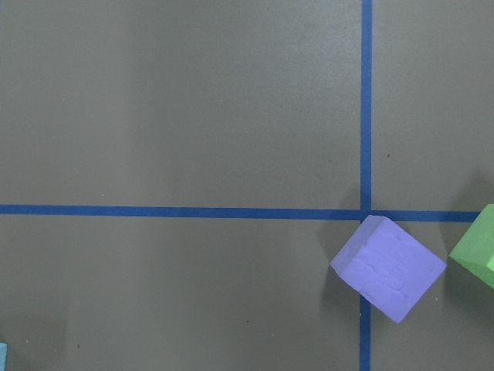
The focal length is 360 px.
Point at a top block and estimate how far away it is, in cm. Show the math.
Location: (381, 262)
Endpoints: (351, 237), (422, 294)
Span in pixels = sqrt((422 - 351)^2 + (294 - 237)^2) = 91 px
Real span: about 7.2 cm
Distance = focal length * real span / span in pixels = 360 * 7.2 / 91 = 28.5 cm
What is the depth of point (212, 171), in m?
0.357
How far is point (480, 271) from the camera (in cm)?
30.0
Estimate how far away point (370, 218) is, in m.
0.320
